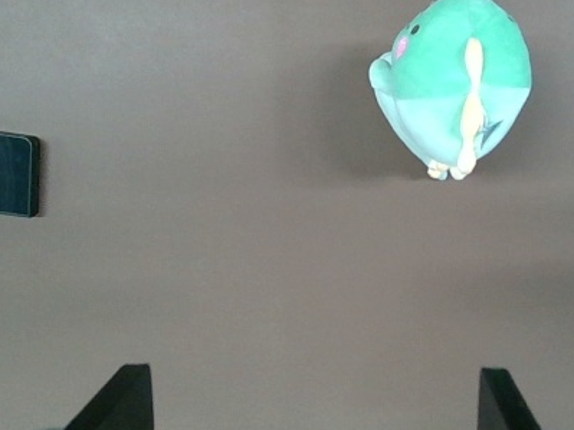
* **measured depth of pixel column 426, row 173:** 21.9 inches.
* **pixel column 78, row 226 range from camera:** 24.5 inches.
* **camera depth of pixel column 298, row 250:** 23.4 inches.
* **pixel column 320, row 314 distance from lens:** 23.9 inches.
